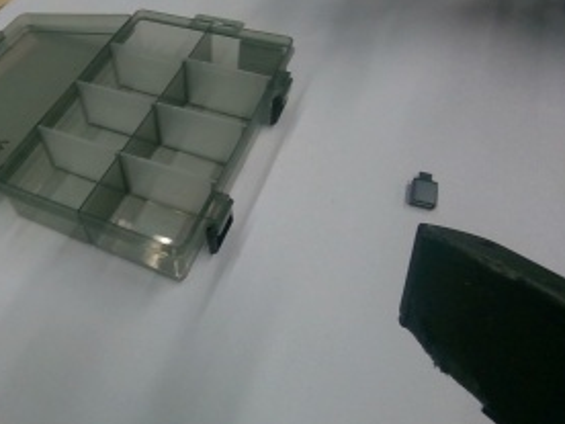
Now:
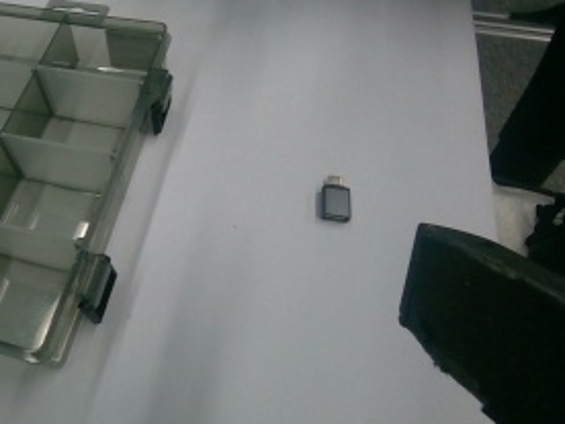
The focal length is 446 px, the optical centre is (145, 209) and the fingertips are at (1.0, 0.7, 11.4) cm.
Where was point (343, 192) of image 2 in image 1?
[431, 185]
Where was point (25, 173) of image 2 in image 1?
[163, 140]
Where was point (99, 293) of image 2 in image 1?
[222, 225]
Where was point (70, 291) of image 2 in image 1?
[203, 217]
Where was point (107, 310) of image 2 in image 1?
[222, 244]
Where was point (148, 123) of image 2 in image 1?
[267, 114]
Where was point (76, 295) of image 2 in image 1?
[207, 220]
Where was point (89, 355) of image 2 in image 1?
[204, 277]
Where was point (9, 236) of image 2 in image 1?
[157, 174]
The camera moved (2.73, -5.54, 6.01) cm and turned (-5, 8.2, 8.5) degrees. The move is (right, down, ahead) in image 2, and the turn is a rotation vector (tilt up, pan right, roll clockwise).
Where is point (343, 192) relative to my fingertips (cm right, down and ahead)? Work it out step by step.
Match in image 1: (431, 185)
Lens distortion: small
With the camera's turn undone = (431, 185) rotated by (5, -8.2, -8.5) degrees = (342, 114)
Disparity in y = 114 - 192 = -78 px
Pixels from centre = 114 - 209 = -95 px
Depth = (focal length · move down - pixels from centre · move ahead) / disparity = (446 · (-5.54) - (-95) · 6.01) / (-78) = (-2470.84 - (-570.95)) / (-78) = -1899.89 / (-78) = 24.4 cm
Right of the camera = (x - centre x) · depth / focal length = (343 - 145) · 24.4 / 446 = 10.8 cm
Down from the camera = (y - centre y) · depth / focal length = (192 - 209) · 24.4 / 446 = -0.9 cm
From the fingertips = (right, down, depth) - fingertips = (10.8, -0.9, 24.4) - (1.0, 0.7, 11.4) = (9.8, -1.6, 13.0) cm
Between the fingers? no
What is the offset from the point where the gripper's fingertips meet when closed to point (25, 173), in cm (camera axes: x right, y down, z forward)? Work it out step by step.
Match in image 1: (163, 140)
Lens distortion: small
With the camera's turn undone = (163, 140) rotated by (5, -8.2, -8.5) degrees = (85, 102)
Disparity in y = 102 - 173 = -71 px
Pixels from centre = 102 - 209 = -107 px
Depth = (focal length · move down - pixels from centre · move ahead) / disparity = (446 · (-5.54) - (-107) · 6.01) / (-71) = (-2470.84 - (-643.07)) / (-71) = -1827.77 / (-71) = 25.7 cm
Right of the camera = (x - centre x) · depth / focal length = (25 - 145) · 25.7 / 446 = -6.9 cm
Down from the camera = (y - centre y) · depth / focal length = (173 - 209) · 25.7 / 446 = -2.1 cm
From the fingertips = (right, down, depth) - fingertips = (-6.9, -2.1, 25.7) - (1.0, 0.7, 11.4) = (-7.9, -2.8, 14.3) cm
Between the fingers? no
